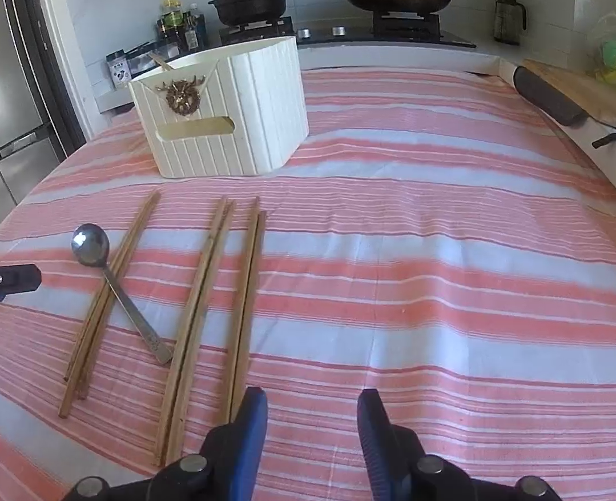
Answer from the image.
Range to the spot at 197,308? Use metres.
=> About 0.215 metres.
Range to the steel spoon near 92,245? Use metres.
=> About 0.261 metres.
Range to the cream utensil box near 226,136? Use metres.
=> About 0.321 metres.
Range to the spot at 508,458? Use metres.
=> About 0.120 metres.
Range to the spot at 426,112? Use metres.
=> About 0.429 metres.
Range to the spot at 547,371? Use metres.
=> About 0.150 metres.
